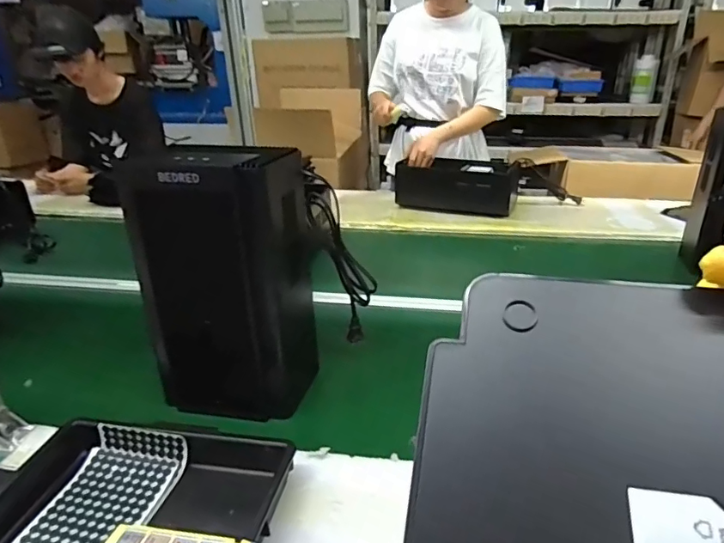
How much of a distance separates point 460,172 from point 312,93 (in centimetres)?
109.0

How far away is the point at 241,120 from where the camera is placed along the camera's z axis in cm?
135.6

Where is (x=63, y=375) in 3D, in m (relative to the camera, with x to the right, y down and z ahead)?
(-0.490, 0.172, 0.863)

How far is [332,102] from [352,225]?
1117mm

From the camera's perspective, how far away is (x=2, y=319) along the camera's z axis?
2.952ft

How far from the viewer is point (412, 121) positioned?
5.486 ft

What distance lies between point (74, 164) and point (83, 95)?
0.28 metres

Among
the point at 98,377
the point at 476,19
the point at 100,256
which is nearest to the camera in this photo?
the point at 98,377

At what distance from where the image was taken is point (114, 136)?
6.543ft

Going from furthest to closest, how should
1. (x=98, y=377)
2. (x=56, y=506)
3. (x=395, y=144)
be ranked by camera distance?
(x=395, y=144)
(x=98, y=377)
(x=56, y=506)

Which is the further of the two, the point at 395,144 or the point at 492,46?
the point at 395,144

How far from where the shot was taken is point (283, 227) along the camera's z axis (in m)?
0.65

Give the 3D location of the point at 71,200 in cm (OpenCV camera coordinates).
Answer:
(-95.7, -23.6, 173.1)

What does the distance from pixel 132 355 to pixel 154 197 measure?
46.1cm

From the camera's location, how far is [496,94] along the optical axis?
62.10 inches

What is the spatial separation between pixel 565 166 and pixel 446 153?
1.386 ft

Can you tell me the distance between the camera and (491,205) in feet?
4.74

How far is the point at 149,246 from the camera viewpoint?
0.63 metres

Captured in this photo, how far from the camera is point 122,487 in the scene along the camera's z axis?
1.902 feet

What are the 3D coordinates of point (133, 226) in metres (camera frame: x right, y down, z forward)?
(-0.277, -0.055, 0.630)

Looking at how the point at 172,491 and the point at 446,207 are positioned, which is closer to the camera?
the point at 172,491

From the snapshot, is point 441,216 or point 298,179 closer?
point 298,179

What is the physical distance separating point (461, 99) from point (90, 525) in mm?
1453
